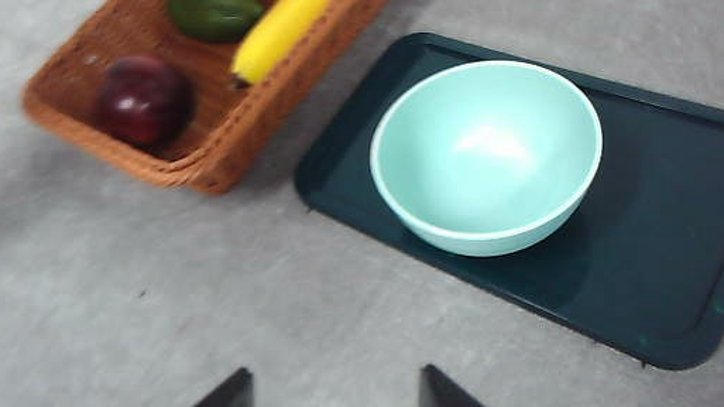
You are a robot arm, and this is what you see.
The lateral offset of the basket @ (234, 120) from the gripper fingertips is 2.4 inches to the left.
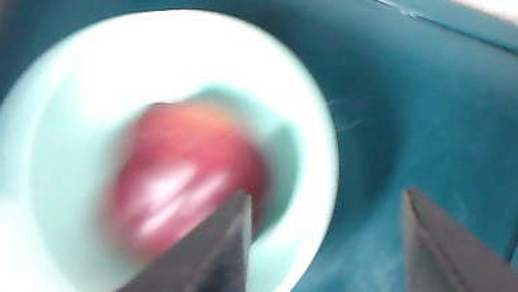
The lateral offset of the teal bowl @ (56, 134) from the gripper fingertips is 4.1 inches to the left.
